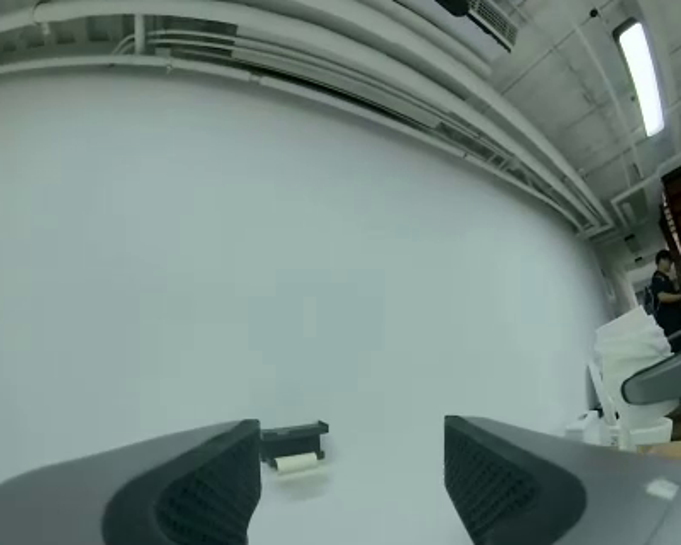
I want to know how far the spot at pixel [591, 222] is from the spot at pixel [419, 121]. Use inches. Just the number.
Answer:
117.9
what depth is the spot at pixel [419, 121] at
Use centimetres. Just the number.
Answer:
139.1
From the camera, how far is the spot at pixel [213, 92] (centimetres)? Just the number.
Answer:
96.4
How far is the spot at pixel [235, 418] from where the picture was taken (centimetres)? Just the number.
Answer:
57.5
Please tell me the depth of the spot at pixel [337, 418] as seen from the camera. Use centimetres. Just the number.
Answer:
68.0
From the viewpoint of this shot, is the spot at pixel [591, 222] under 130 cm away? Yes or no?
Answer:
No
